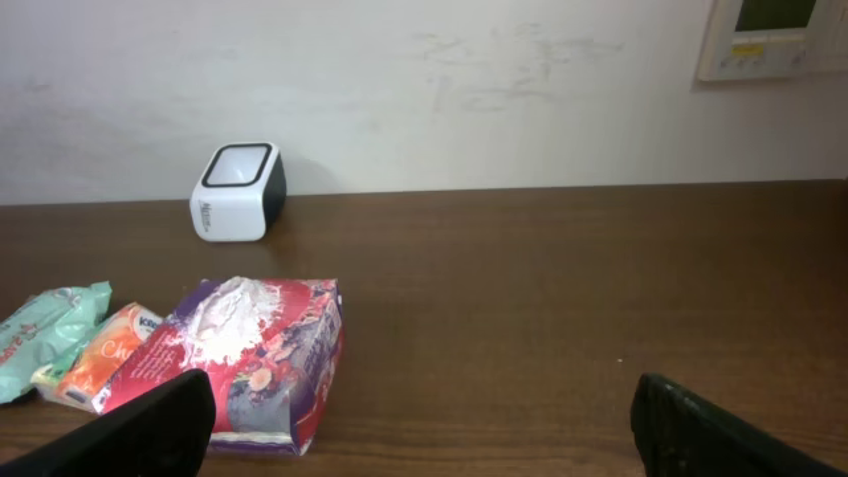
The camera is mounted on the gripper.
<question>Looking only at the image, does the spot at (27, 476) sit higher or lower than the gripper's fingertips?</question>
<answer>lower</answer>
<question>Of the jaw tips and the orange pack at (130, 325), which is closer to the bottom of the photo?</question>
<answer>the jaw tips</answer>
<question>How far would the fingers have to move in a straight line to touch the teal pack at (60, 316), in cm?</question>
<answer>38.5</answer>
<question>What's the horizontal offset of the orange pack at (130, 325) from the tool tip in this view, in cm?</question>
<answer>21.3 left</answer>
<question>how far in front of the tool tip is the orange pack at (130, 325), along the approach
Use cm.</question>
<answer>18.4</answer>
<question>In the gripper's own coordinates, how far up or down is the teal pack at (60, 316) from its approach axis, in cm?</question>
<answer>13.0 down</answer>
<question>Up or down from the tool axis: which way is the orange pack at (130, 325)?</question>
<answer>down</answer>
